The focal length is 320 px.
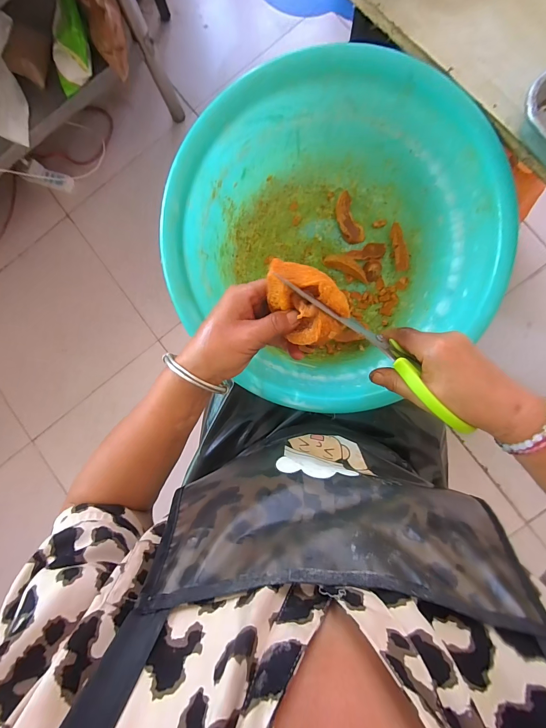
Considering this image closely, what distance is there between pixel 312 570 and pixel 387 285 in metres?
0.474

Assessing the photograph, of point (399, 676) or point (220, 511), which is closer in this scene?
point (399, 676)

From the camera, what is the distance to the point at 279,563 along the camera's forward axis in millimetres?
210

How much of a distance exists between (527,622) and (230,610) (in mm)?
187

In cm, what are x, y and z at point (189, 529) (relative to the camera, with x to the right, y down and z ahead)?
(-6.8, 13.5, 26.1)

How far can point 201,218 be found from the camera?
0.447m

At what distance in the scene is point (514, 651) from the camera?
189mm

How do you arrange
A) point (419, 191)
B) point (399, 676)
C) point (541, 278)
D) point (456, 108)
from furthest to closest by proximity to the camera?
1. point (541, 278)
2. point (419, 191)
3. point (456, 108)
4. point (399, 676)

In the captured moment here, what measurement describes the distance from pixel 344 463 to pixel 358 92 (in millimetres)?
454

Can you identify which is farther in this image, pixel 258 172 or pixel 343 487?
pixel 258 172

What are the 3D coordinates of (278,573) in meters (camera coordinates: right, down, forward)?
(0.003, 0.133, 0.203)

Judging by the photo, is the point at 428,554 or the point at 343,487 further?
the point at 343,487

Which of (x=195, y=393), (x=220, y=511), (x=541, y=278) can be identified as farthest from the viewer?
(x=541, y=278)

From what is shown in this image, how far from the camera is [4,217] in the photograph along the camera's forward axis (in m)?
1.227

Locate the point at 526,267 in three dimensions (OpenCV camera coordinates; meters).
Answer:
(0.836, -0.319, 1.052)

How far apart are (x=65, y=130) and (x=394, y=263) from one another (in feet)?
4.456

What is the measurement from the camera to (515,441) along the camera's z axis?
0.276m

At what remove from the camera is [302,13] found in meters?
1.112

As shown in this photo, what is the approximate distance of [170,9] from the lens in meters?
1.137

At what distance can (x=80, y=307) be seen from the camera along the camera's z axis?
4.127 ft

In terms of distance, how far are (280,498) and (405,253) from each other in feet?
1.456

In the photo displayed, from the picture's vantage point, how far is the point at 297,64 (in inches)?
14.52

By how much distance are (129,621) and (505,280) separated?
498mm
